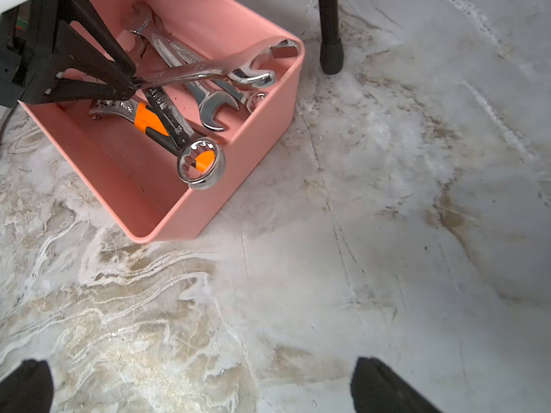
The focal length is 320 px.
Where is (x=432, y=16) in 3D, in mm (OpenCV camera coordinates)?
(122, -144, 288)

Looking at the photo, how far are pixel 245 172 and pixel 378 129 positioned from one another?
0.11m

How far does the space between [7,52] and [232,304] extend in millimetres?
215

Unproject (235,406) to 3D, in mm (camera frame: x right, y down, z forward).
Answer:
(-31, 136, 239)

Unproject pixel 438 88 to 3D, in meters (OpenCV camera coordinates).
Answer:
(0.119, -0.085, 0.275)

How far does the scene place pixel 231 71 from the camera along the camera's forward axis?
22.7 centimetres

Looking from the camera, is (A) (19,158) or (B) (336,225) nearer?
(B) (336,225)

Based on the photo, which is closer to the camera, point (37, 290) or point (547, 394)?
point (547, 394)

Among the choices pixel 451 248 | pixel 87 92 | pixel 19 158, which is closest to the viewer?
pixel 87 92

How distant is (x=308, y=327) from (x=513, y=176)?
169 millimetres

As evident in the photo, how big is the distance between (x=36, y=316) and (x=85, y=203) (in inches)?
4.30

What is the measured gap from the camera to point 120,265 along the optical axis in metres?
0.27

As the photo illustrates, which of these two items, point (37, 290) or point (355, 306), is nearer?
point (355, 306)

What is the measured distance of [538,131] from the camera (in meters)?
0.26

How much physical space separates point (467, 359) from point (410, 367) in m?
0.03

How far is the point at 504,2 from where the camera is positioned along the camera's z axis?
284mm

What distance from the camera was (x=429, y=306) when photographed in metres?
0.24

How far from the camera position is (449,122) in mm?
268

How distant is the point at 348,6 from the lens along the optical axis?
0.30m

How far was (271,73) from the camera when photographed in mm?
220

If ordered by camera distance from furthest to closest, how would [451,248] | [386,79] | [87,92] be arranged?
[386,79], [451,248], [87,92]

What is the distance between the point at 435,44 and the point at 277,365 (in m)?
0.26

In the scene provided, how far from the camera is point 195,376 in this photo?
0.24 meters
